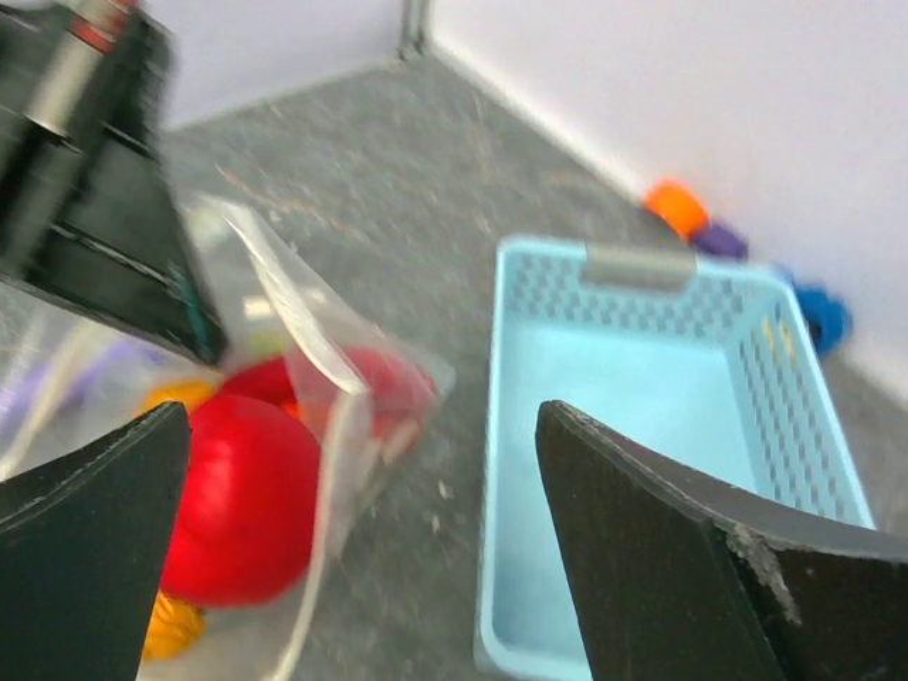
How far do I shift left or right to line up with the red tomato located at (244, 521)? Reply in plain English.
Approximately 4.1 cm left.
From where this photo was taken, how far away is the red tomato located at (244, 521)? Reply in plain English.
That's 20.8 cm.
